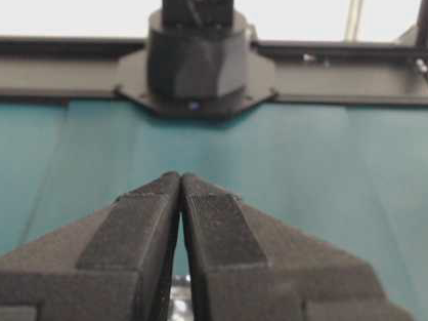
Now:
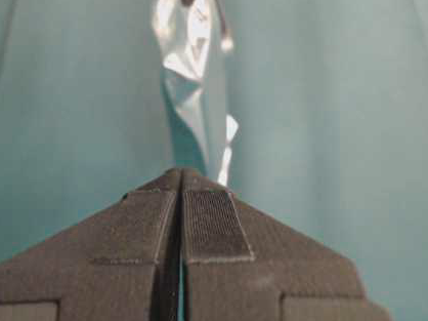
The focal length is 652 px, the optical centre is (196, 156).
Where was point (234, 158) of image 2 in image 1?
hidden
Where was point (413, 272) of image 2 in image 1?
out of view
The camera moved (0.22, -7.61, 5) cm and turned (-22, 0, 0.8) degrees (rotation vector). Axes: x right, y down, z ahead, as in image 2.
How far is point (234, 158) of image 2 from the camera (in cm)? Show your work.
In image 1: hidden, so can't triangulate
Depth by eye: about 47.9 cm
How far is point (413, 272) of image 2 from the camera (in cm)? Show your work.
In image 1: out of view, so can't triangulate
Depth by eye: about 42.9 cm
